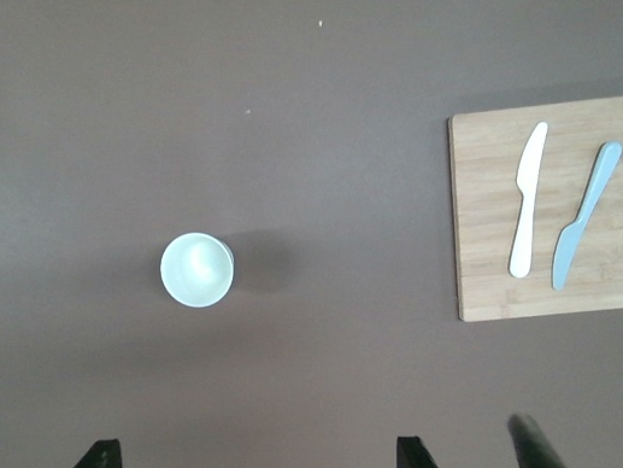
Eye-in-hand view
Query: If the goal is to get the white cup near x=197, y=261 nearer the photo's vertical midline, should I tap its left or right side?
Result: left
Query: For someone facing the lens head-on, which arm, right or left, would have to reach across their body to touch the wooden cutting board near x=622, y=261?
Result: right
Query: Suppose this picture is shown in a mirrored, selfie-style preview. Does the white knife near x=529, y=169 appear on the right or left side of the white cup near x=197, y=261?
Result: left
